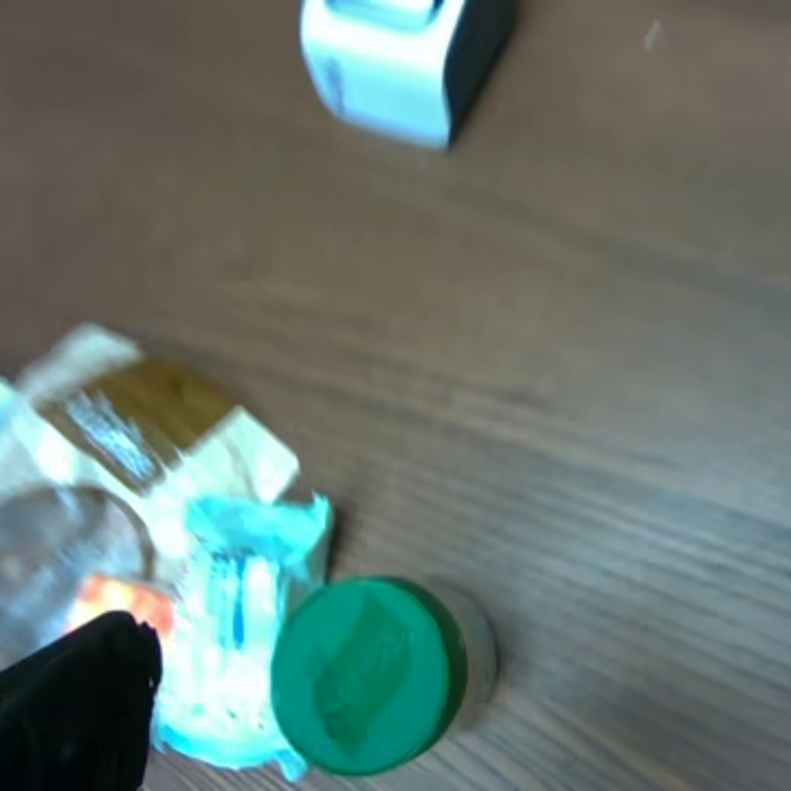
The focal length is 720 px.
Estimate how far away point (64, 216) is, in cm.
44.2
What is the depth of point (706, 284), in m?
0.35
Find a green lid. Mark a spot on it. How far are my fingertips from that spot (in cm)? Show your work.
Where the fingertips would meet: at (500, 654), depth ≈ 9.5 cm
Green lid: at (368, 658), depth ≈ 24.4 cm
Forward = object depth − fingertip depth = 24.4 − 9.5 = 14.9 cm
Right of the fingertips ≈ -4.6 cm
Down from the fingertips ≈ 5.6 cm
Distance = √(forward² + right² + down²) = √(14.9² + (-4.6)² + 5.6²) = 16.6 cm
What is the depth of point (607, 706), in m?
0.30
